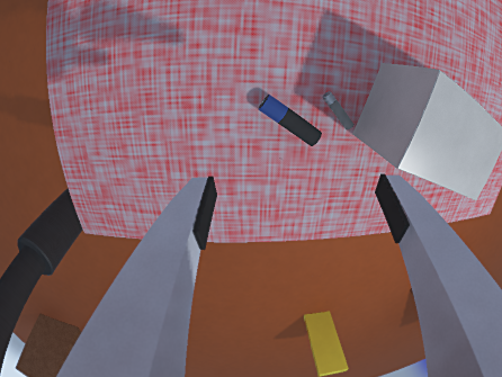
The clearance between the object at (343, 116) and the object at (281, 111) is 23 mm.
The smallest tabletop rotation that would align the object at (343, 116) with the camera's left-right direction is 47°.
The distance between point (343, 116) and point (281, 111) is 65 mm.
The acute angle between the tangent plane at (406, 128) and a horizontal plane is 90°.
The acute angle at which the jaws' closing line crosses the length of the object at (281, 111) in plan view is 37°.
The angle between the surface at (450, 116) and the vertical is 90°.
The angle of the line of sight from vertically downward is 29°.
